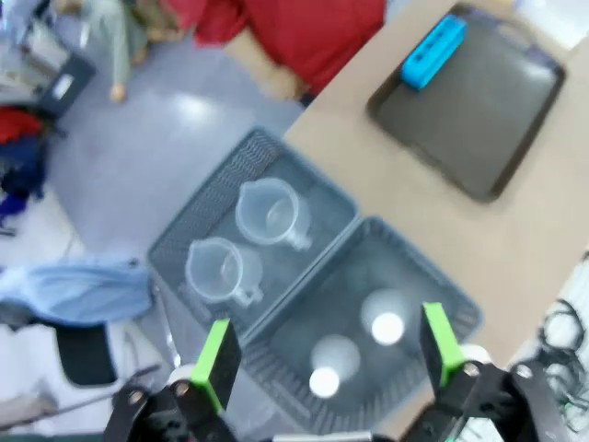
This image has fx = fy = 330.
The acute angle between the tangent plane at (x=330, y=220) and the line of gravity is 89°.
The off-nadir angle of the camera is 17°.
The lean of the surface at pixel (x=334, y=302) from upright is 89°.
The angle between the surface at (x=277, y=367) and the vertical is 4°.
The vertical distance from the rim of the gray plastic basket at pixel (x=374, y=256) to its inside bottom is 12 centimetres.
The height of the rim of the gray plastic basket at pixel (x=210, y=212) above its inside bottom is 11 centimetres.
